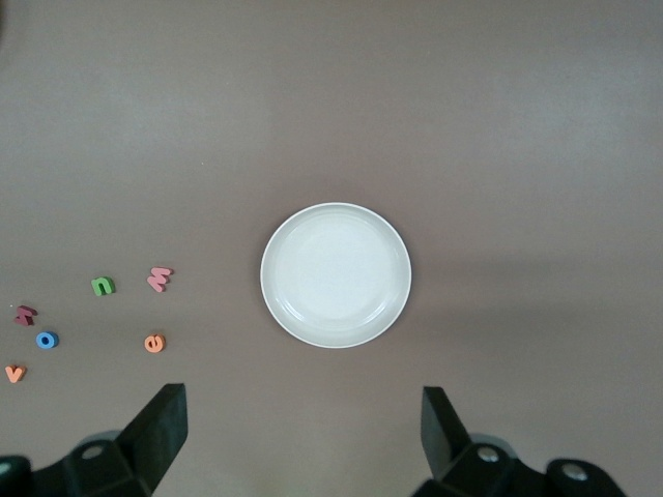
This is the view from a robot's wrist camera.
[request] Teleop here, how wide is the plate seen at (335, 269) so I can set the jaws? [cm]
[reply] 19.9
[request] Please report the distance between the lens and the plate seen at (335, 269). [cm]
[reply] 54.7
